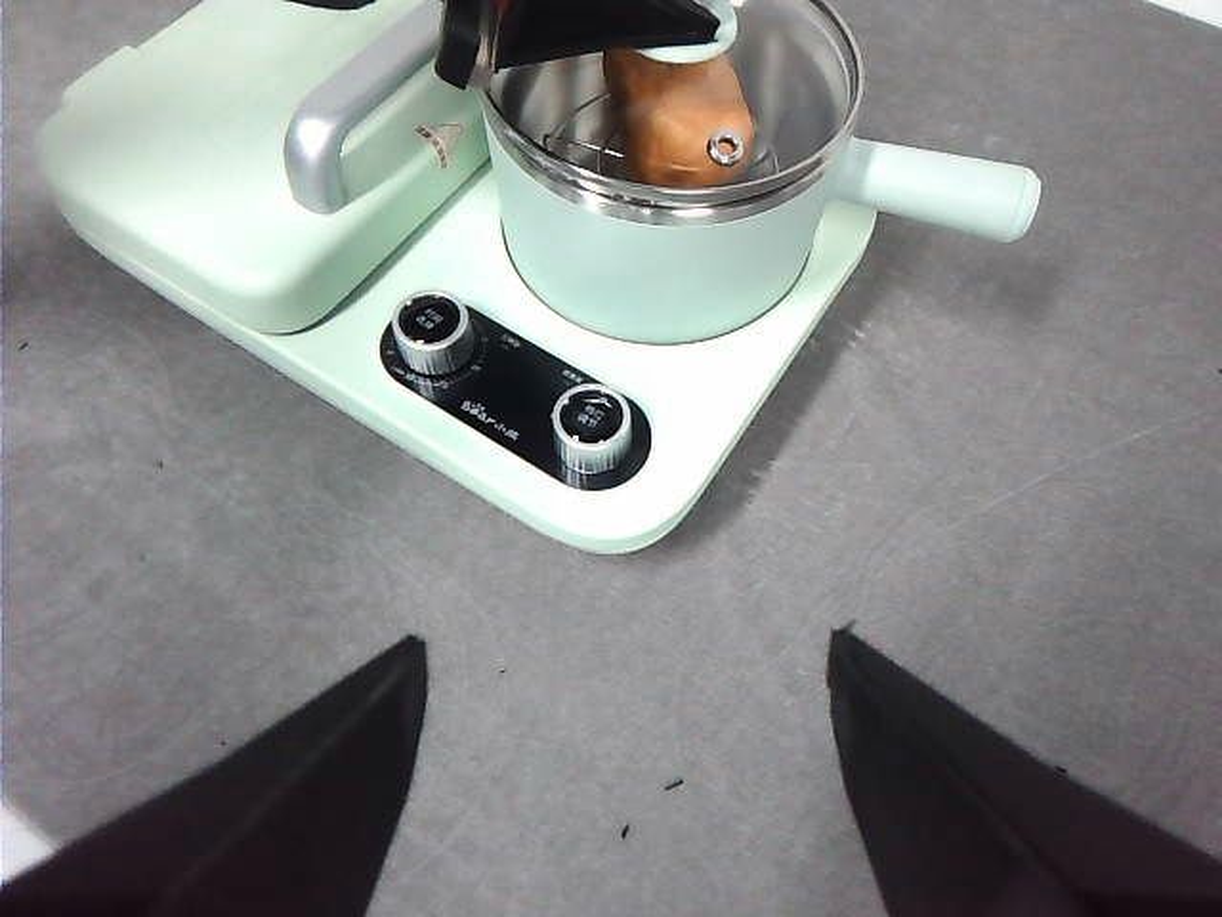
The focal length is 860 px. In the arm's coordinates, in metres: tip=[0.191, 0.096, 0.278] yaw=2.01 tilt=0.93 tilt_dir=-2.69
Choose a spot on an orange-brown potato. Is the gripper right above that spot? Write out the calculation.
Orange-brown potato: at (659, 104)
Spot straight below the gripper: (633, 876)
Error right in the picture ≈ 0.010 m
Error up in the picture ≈ 0.266 m
Picture right, in the arm's axes = (cos(yaw), sin(yaw)) = (cos(2.01), sin(2.01)) = (-0.425, 0.905)
Picture up, in the arm's axes = (-sin(yaw), cos(yaw)) = (-0.905, -0.425)
Move = error right × picture right + error up × picture up = 0.010 × (-0.425, 0.905) + 0.266 × (-0.905, -0.425) = (-0.245, -0.104) m
Target = tip + move = (0.191, 0.096) + (-0.245, -0.104) = (-0.054, -0.008) m
Distance to move = √((-0.245)² + (-0.104)²) = 0.266 m
Lined up (within 0.02 m)? 0.266 ≥ 0.02, so no
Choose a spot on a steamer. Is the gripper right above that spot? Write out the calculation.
Steamer: at (667, 239)
Spot straight below the gripper: (633, 876)
Error right in the picture ≈ 0.013 m
Error up in the picture ≈ 0.207 m
Picture right, in the arm's axes = (cos(yaw), sin(yaw)) = (cos(2.01), sin(2.01)) = (-0.425, 0.905)
Picture up, in the arm's axes = (-sin(yaw), cos(yaw)) = (-0.905, -0.425)
Move = error right × picture right + error up × picture up = 0.013 × (-0.425, 0.905) + 0.207 × (-0.905, -0.425) = (-0.193, -0.076) m
Target = tip + move = (0.191, 0.096) + (-0.193, -0.076) = (-0.002, 0.020) m
Distance to move = √((-0.193)² + (-0.076)²) = 0.207 m
Lined up (within 0.02 m)? 0.207 ≥ 0.02, so no
